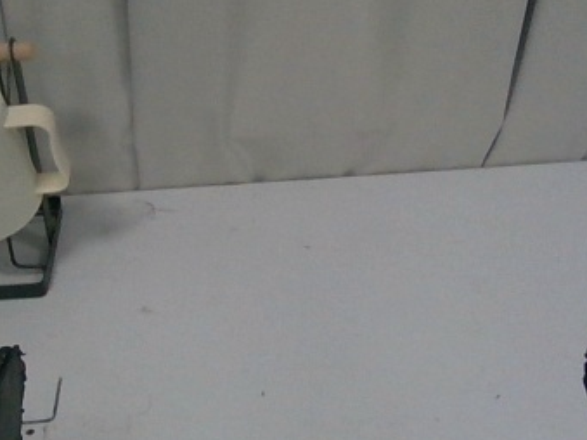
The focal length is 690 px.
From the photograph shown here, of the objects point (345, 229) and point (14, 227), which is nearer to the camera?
point (14, 227)

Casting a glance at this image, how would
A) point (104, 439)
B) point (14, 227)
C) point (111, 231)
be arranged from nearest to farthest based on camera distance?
point (104, 439), point (14, 227), point (111, 231)

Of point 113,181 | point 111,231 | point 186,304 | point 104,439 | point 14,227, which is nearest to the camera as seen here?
point 104,439

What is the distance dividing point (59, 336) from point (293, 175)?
28.2 cm

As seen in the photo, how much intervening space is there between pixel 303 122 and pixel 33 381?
0.322 metres

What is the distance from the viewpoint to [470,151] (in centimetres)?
68.6

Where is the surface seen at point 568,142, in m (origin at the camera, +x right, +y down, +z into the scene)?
(0.266, -0.076, 0.698)

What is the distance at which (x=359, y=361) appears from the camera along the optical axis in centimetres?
47.2

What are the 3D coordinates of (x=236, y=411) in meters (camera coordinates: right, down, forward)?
(-0.036, 0.118, 0.430)

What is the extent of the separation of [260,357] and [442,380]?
119mm

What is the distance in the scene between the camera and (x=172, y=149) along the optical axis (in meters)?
0.619

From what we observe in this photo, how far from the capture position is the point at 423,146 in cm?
67.1

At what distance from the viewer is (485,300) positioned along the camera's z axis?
1.753ft

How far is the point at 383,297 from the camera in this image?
533 millimetres

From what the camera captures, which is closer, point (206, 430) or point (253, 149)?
point (206, 430)

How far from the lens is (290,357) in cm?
47.2

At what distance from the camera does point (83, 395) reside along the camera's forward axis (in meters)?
0.434

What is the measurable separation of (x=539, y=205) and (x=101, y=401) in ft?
1.407

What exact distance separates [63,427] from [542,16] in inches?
19.16

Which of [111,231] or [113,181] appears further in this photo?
[113,181]

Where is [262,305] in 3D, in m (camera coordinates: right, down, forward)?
(-0.024, 0.063, 0.516)

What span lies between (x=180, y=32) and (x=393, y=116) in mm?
214

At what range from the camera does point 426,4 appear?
1.857ft
